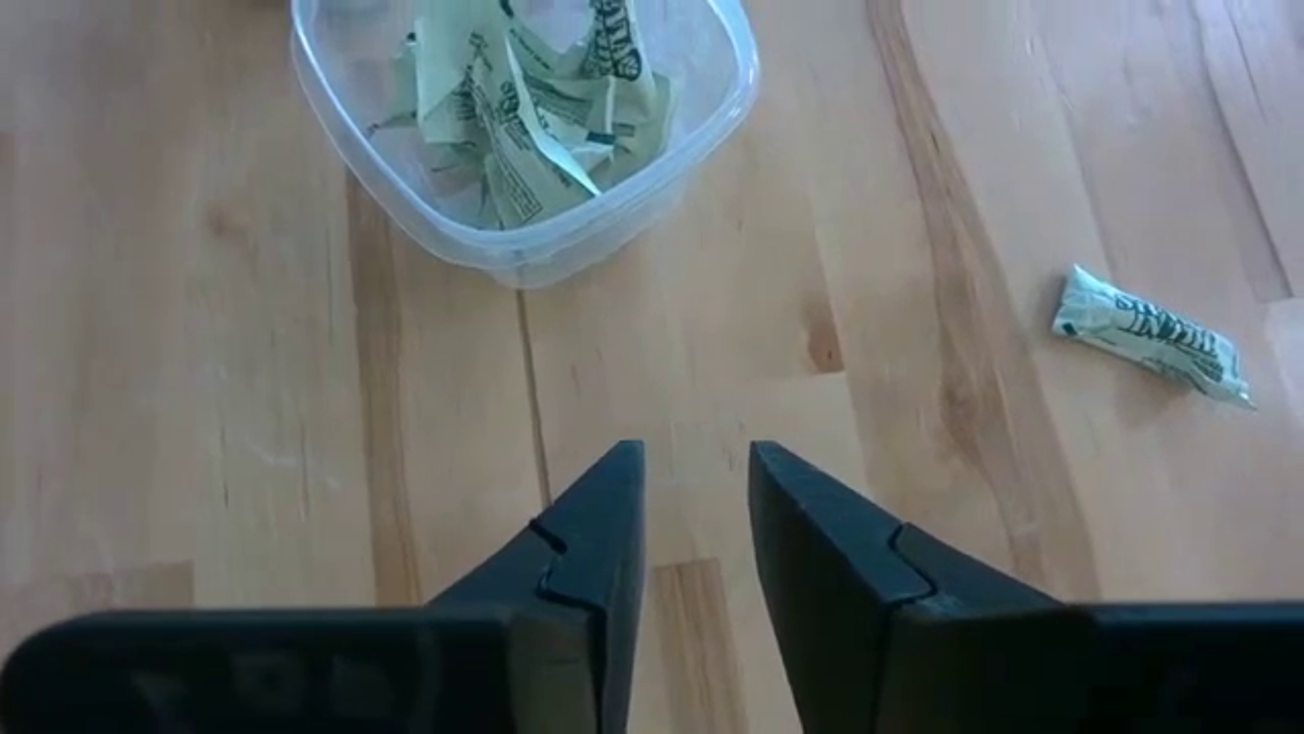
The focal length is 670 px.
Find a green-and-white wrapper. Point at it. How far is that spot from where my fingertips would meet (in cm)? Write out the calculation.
Where the fingertips would meet: at (711, 480), depth ~ 10.9 cm
Green-and-white wrapper: at (1111, 319), depth ~ 18.4 cm
Ahead = object depth - fingertip depth = 18.4 - 10.9 = 7.5 cm
Right of the fingertips ~ 11.9 cm
Down from the fingertips ~ -3.2 cm
Straight-line distance = sqrt(ahead**2 + right**2 + down**2) = sqrt(7.5**2 + 11.9**2 + (-3.2)**2) = 14.4 cm
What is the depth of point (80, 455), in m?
0.167
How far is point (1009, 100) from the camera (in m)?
0.207
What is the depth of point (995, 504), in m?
0.182
